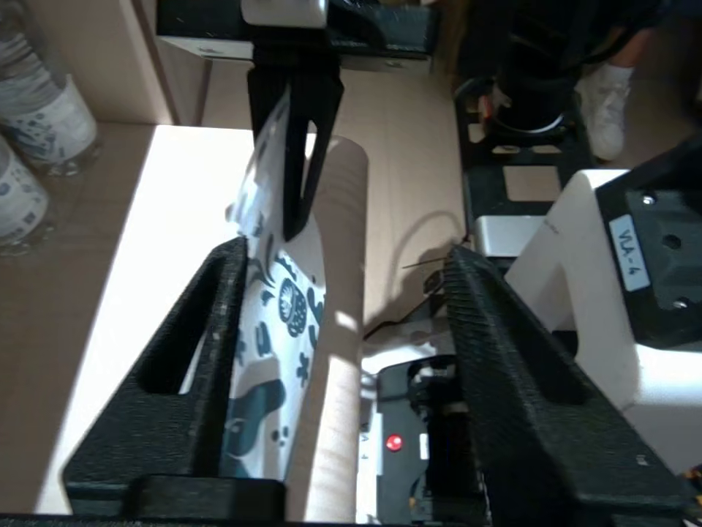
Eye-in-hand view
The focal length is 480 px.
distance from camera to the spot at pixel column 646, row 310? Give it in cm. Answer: approximately 23.4 centimetres
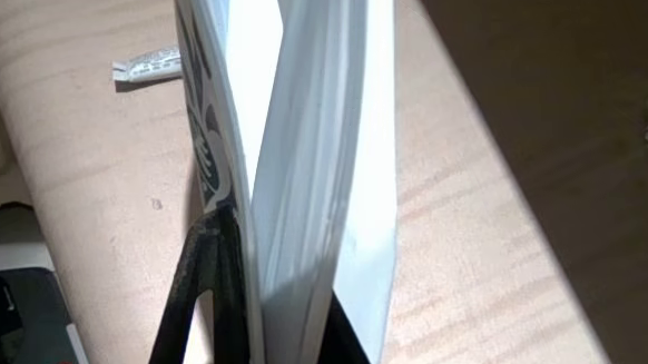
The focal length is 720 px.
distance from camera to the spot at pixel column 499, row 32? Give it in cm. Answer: approximately 37.2 centimetres
